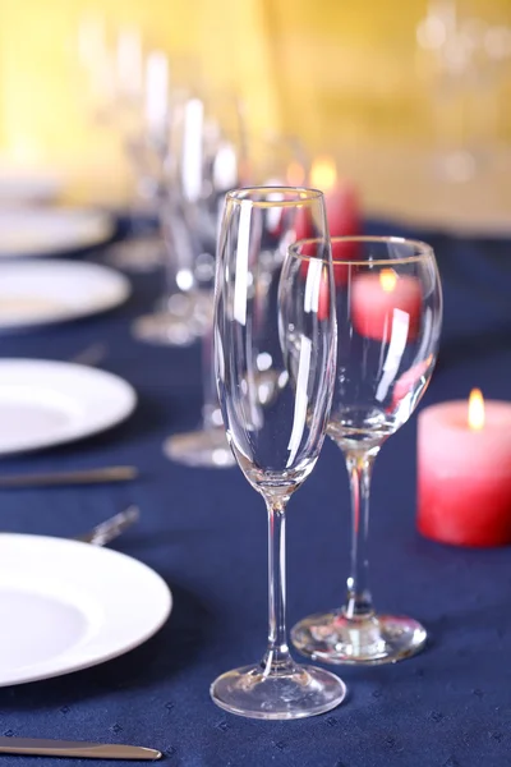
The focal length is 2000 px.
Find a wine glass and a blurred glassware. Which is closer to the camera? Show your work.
Wine glass: pixel (284, 421), depth ≈ 84.3 cm
Blurred glassware: pixel (372, 417), depth ≈ 93.0 cm
Compare the depths: 84.3 < 93.0
Closer to the camera: wine glass
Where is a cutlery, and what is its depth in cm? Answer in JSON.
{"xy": [110, 527], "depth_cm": 107.0}
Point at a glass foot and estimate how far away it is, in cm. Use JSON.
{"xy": [277, 692], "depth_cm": 88.0}
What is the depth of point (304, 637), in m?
0.939
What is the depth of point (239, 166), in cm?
126.6
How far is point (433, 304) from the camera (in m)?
0.918
